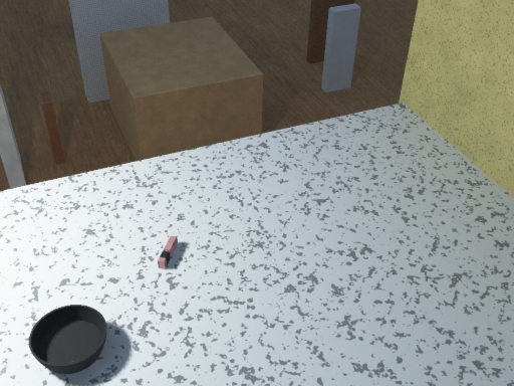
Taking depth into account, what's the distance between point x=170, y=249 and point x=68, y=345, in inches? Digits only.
7.2
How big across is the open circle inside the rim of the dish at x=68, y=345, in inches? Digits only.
3.2
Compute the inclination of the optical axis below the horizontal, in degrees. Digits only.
39
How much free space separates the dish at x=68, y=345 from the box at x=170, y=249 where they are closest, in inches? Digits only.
4.4
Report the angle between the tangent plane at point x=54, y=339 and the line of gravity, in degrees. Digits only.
90
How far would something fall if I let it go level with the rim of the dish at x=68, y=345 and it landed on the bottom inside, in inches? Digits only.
0.8
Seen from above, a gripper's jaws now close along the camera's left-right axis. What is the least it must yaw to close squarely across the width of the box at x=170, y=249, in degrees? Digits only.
13
